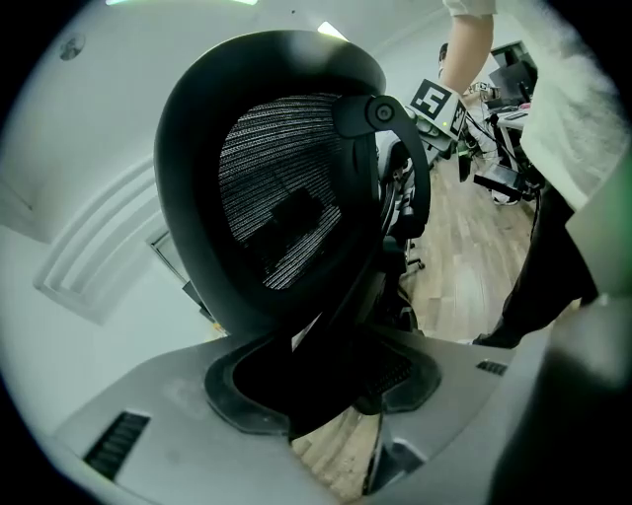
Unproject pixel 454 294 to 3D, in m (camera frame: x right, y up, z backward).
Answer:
(0.985, -0.308, -0.831)

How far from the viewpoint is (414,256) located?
1.364 metres

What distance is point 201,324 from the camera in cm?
100.9

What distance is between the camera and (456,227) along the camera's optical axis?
3.949ft

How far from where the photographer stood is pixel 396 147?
0.216 metres

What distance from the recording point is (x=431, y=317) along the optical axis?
85.5 cm

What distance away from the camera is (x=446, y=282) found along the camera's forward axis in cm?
93.9

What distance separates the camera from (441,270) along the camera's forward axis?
3.410 feet

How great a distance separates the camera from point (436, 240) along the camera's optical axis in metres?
1.292

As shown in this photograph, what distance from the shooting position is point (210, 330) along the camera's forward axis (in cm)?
103.2

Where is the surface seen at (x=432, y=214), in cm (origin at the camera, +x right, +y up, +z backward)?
(146.2, 48.3, -161.7)
